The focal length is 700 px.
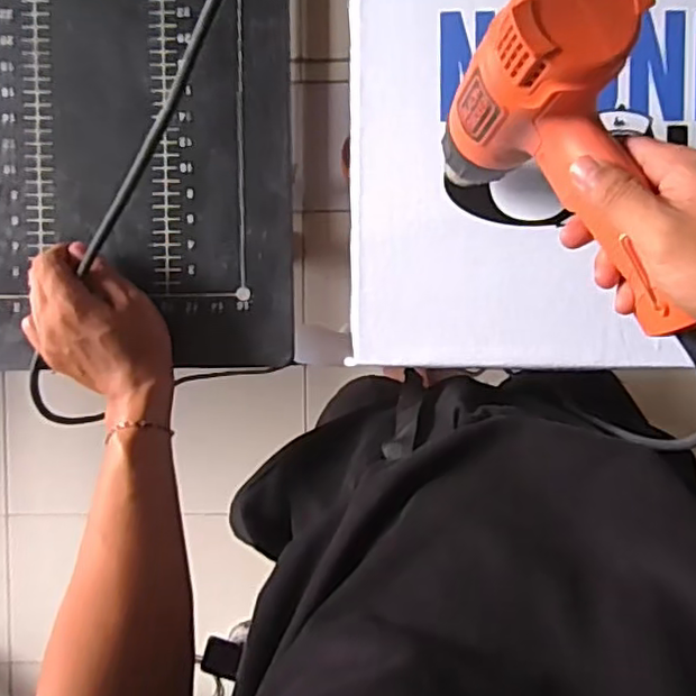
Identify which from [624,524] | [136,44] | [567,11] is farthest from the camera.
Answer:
[136,44]

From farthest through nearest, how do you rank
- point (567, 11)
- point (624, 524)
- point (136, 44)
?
point (136, 44), point (624, 524), point (567, 11)

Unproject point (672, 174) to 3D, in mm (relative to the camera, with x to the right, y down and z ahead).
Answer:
(150, -82, 311)

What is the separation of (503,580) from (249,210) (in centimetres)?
34.2

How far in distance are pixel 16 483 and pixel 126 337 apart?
4.087 feet

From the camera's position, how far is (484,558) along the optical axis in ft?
1.130

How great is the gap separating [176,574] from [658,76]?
0.507 m

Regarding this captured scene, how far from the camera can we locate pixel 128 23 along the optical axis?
537 millimetres

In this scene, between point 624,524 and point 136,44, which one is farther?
point 136,44

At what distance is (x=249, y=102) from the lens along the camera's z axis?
53.3cm

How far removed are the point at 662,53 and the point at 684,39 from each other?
19mm

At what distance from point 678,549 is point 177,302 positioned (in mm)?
392

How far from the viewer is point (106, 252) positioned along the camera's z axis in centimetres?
54.4

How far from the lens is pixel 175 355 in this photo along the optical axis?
0.557m

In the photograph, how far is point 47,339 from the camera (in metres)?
0.515

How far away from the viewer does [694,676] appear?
0.252 m

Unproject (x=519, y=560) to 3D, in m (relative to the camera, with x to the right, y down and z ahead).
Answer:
(0.082, 0.099, 0.337)

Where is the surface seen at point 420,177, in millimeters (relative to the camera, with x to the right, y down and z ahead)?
(57, -137, 537)

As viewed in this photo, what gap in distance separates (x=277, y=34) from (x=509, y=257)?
9.88 inches

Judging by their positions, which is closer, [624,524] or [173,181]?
[624,524]

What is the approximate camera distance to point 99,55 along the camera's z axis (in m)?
0.543

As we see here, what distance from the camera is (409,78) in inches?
20.72
